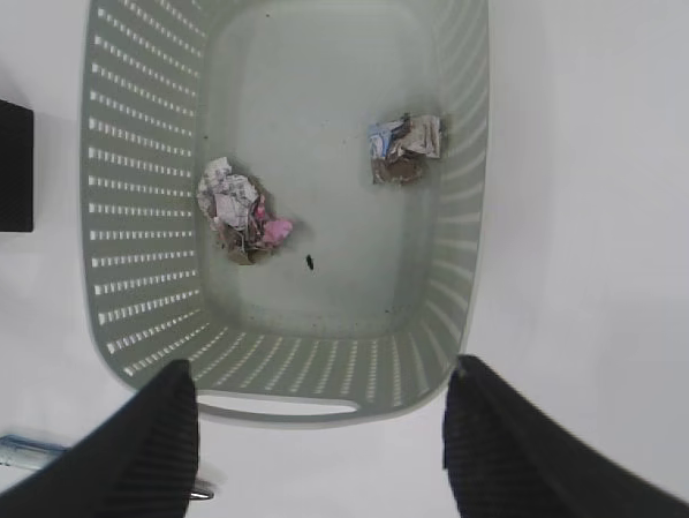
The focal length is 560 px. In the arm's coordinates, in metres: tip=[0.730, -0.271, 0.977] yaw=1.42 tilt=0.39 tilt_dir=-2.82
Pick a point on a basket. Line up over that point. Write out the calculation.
Basket: at (275, 85)
Where the gripper would land: (374, 277)
Error right in the image ≈ -0.055 m
Error up in the image ≈ 0.104 m
Image right, in the arm's axes = (cos(yaw), sin(yaw)) = (cos(1.42), sin(1.42)) = (0.150, 0.989)
Image up, in the arm's axes = (-sin(yaw), cos(yaw)) = (-0.989, 0.150)
Move = error right · image right + error up · image up = -0.055 · (0.150, 0.989) + 0.104 · (-0.989, 0.150) = (-0.111, -0.039) m
New position = tip + move = (0.730, -0.271) + (-0.111, -0.039) = (0.619, -0.310) m
Distance to move = √((-0.111)² + (-0.039)²) = 0.118 m
Lined up before moving (within 0.02 m)? 0.118 ≥ 0.02, so no
